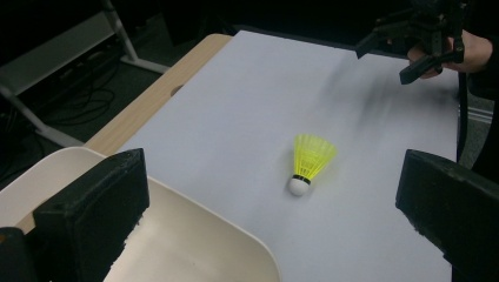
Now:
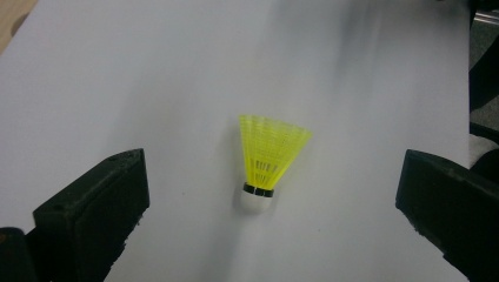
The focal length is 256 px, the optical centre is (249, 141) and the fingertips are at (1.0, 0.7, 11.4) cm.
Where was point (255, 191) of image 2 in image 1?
[299, 178]
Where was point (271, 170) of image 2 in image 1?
[310, 167]
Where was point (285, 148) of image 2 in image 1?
[320, 154]
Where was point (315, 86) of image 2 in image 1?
[345, 130]
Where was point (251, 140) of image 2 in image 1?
[300, 147]
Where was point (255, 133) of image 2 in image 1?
[303, 143]
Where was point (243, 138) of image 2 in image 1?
[295, 148]
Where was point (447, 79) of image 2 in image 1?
[438, 134]
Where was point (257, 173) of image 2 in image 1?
[301, 167]
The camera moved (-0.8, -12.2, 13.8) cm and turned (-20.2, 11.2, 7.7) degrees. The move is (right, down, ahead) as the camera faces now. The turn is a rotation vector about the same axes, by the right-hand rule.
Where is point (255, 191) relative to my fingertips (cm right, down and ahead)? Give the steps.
In image 1: (299, 178)
Lens distortion: small
With the camera's turn undone = (299, 178) rotated by (20.2, -11.2, -7.7) degrees = (247, 83)
Shift in y = 83 - 191 = -108 px
Pixels from centre = 83 - 141 = -58 px
Depth = (focal length × move down - pixels from centre × move ahead) / shift = (256 × (-12.2) - (-58) × 13.8) / (-108) = (-3123.2 - (-800.4)) / (-108) = -2322.8 / (-108) = 21.5 cm
Right of the camera = (x - centre x) × depth / focal length = (255 - 249) × 21.5 / 256 = 0.5 cm
Down from the camera = (y - centre y) × depth / focal length = (191 - 141) × 21.5 / 256 = 4.2 cm
Offset = (right, down, depth) - fingertips = (0.5, 4.2, 21.5) - (1.0, 0.7, 11.4) = (-0.5, 3.5, 10.1) cm
If I closed now, would that point be between the fingertips? no
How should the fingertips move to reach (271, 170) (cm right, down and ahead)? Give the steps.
In image 1: (310, 167)
Lens distortion: small
With the camera's turn undone = (310, 167) rotated by (20.2, -11.2, -7.7) degrees = (256, 71)
Shift in y = 71 - 170 = -99 px
Pixels from centre = 71 - 141 = -70 px
Depth = (focal length × move down - pixels from centre × move ahead) / shift = (256 × (-12.2) - (-70) × 13.8) / (-99) = (-3123.2 - (-966)) / (-99) = -2157.2 / (-99) = 21.8 cm
Right of the camera = (x - centre x) × depth / focal length = (271 - 249) × 21.8 / 256 = 1.9 cm
Down from the camera = (y - centre y) × depth / focal length = (170 - 141) × 21.8 / 256 = 2.5 cm
Offset = (right, down, depth) - fingertips = (1.9, 2.5, 21.8) - (1.0, 0.7, 11.4) = (0.9, 1.8, 10.4) cm
If I closed now, would that point be between the fingertips? no
